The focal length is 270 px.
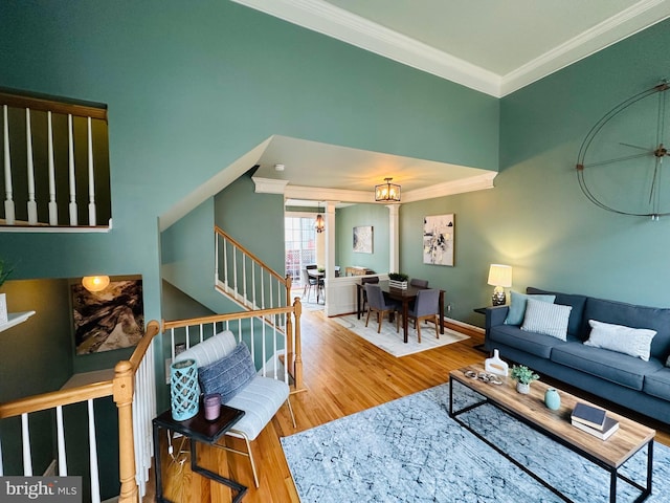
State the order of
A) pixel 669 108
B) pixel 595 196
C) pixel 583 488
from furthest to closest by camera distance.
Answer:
pixel 595 196 → pixel 669 108 → pixel 583 488

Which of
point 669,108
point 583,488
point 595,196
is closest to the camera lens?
point 583,488

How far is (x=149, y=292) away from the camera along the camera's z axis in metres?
2.10

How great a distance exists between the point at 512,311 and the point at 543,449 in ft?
5.81

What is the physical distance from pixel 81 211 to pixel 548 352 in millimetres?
5259

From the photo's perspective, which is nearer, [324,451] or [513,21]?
[324,451]

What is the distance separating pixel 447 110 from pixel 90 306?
5.26 meters

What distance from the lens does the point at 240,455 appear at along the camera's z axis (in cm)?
208

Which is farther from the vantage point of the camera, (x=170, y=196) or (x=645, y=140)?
(x=645, y=140)

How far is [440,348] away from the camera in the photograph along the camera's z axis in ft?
13.1

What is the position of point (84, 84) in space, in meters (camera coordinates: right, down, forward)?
(-1.78, -1.18, 1.88)

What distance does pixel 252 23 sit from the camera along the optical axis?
2.40 metres

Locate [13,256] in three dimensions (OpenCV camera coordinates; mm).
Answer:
(-2136, 31, 1760)

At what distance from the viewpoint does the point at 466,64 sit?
11.7ft

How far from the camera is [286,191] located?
17.0ft

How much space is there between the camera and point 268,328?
4.14m

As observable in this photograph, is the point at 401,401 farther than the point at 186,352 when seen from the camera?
Yes

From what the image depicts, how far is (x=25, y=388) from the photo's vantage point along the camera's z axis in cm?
229

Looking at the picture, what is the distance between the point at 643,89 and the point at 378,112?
9.15 ft

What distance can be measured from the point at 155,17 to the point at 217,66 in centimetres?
50

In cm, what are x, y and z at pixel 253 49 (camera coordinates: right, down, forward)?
(-74, -183, 240)

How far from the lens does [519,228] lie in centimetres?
402

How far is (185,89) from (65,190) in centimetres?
179
